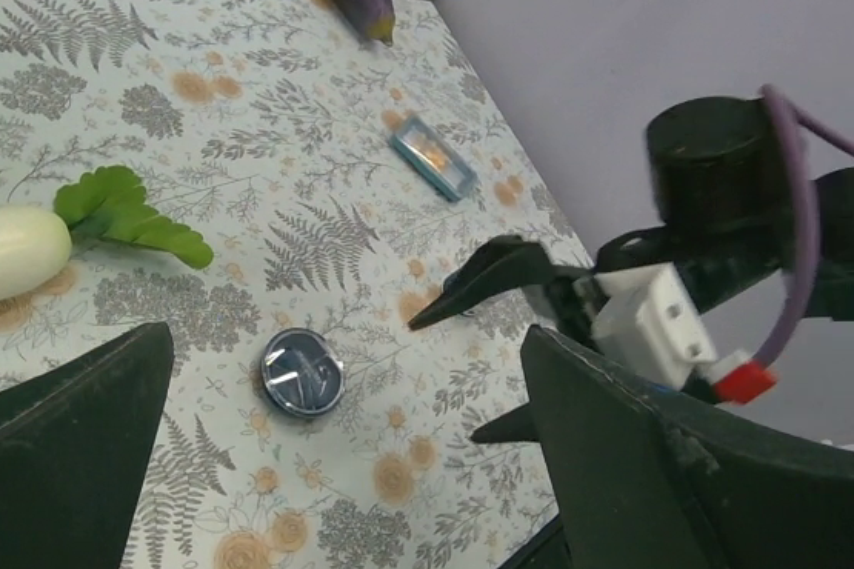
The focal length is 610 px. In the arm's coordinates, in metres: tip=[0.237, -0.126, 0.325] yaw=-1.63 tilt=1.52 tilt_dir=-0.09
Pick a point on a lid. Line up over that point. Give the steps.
Lid: pixel (300, 368)
Where the gripper would land: (75, 551)
Gap right in the image: about 0.132 m
Gap up in the image: about 0.149 m
Image right, in the arm's axes = (cos(yaw), sin(yaw)) = (cos(-1.63), sin(-1.63)) = (-0.059, -0.998)
Image up, in the arm's axes = (-sin(yaw), cos(yaw)) = (0.998, -0.059)
Move = gap right * image right + gap up * image up = 0.132 * (-0.059, -0.998) + 0.149 * (0.998, -0.059) = (0.141, -0.141) m
Goal = tip + move = (0.237, -0.126) + (0.141, -0.141) = (0.378, -0.267) m
Length of the move = sqrt(0.141^2 + (-0.141)^2) = 0.199 m
Lined up to begin with (within 0.02 m)? 0.199 >= 0.02, so no
